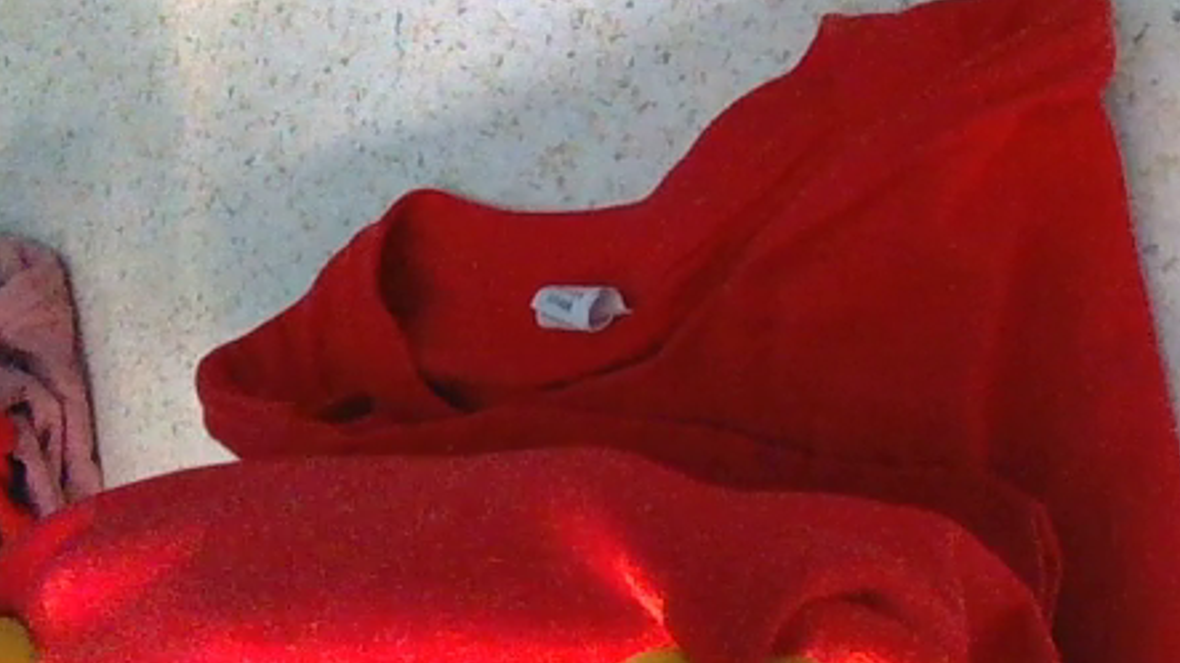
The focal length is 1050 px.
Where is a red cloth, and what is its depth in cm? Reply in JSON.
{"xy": [880, 283], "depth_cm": 20.2}
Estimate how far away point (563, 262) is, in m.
0.257
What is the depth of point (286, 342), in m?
0.309
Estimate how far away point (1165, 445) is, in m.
0.184
